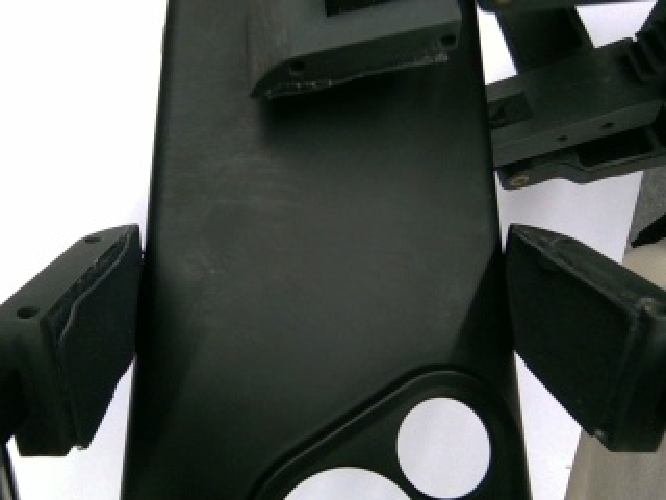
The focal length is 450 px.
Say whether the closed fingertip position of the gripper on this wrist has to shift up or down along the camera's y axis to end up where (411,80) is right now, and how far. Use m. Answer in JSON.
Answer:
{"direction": "up", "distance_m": 0.038}

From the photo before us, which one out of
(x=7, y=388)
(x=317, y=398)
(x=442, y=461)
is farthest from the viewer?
(x=442, y=461)

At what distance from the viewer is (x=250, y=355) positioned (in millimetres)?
81

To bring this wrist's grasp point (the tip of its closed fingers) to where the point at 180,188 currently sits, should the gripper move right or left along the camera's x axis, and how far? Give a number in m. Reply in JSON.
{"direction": "left", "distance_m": 0.030}

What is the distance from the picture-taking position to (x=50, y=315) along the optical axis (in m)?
0.06

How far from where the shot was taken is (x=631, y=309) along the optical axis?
6.5 centimetres

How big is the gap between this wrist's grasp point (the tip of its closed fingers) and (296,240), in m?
0.03

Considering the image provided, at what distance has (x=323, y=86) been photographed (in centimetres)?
8.9

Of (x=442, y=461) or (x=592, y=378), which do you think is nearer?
(x=592, y=378)

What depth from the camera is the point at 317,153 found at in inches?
3.59

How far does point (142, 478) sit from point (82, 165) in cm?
18.9

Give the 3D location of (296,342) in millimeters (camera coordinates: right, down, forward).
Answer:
(-7, 17, 82)

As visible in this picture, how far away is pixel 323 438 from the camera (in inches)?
3.10

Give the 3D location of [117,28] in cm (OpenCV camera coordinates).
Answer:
(-12.1, -12.5, 24.3)

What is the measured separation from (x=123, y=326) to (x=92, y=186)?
0.16 metres

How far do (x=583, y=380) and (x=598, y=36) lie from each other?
294 millimetres

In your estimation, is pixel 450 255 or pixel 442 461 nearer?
pixel 450 255

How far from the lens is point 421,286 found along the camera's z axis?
0.09 meters

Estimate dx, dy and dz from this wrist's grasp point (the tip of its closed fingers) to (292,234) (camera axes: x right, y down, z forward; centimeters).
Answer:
(-0.8, -0.5, -2.5)

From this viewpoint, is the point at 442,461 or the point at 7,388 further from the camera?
the point at 442,461

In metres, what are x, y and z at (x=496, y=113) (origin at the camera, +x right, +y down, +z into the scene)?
(0.044, -0.037, 0.126)

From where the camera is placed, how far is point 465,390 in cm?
8.5

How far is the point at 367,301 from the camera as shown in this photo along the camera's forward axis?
0.09m

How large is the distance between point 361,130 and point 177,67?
41 mm

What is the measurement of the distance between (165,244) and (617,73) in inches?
4.40

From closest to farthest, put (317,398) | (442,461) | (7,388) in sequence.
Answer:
(7,388), (317,398), (442,461)
